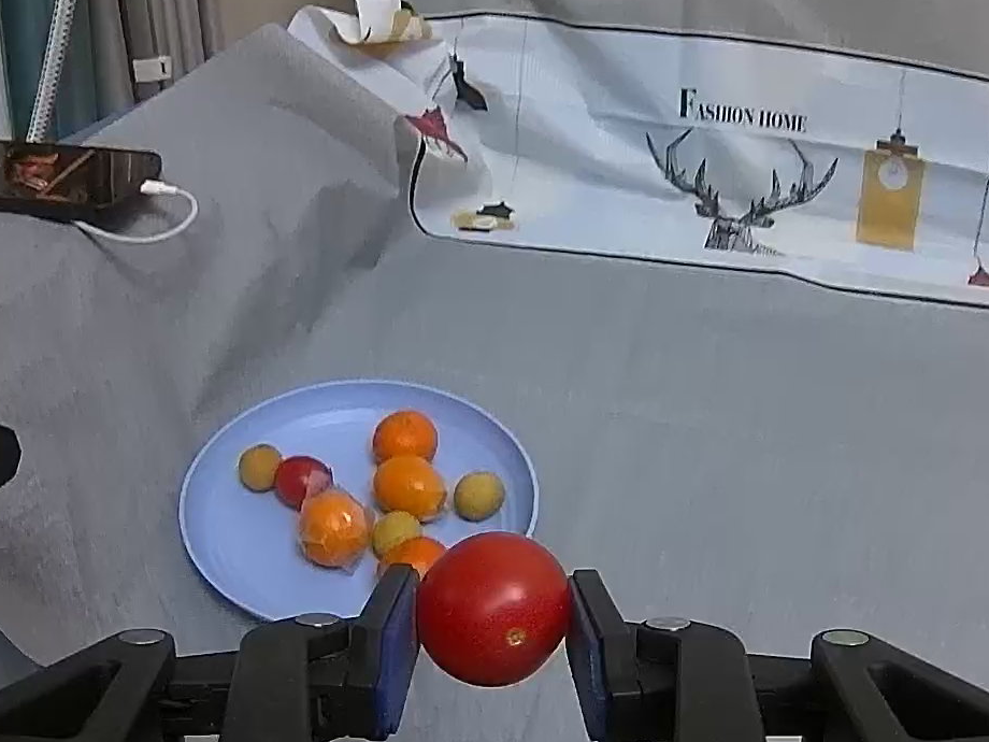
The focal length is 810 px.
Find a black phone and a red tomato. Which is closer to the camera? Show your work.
Black phone: pixel (46, 177), depth: about 43.2 cm
Red tomato: pixel (495, 608), depth: about 12.8 cm
Comparison: 12.8 < 43.2
Closer: red tomato
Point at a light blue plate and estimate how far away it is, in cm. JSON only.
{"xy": [245, 538], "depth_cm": 42.9}
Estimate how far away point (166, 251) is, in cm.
46.3
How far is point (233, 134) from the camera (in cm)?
53.9
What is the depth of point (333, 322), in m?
0.606
